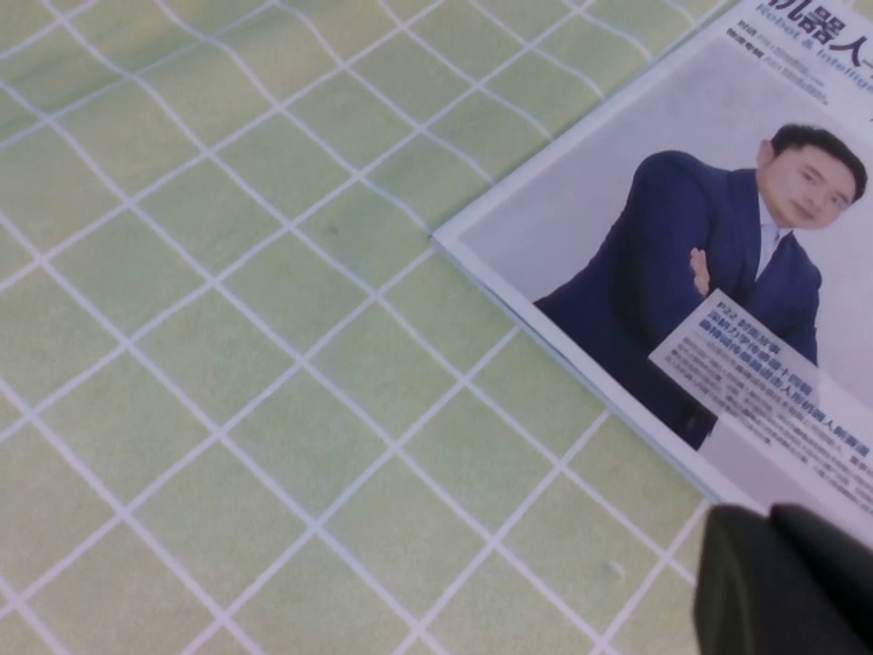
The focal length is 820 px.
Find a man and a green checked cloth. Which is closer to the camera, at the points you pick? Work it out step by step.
Man: at (701, 228), depth ≈ 35.8 cm
Green checked cloth: at (283, 440), depth ≈ 29.0 cm
Depths: 29.0 < 35.8
Closer to the camera: green checked cloth
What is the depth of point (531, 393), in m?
0.313
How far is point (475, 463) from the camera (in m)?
0.297
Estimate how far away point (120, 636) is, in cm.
25.7
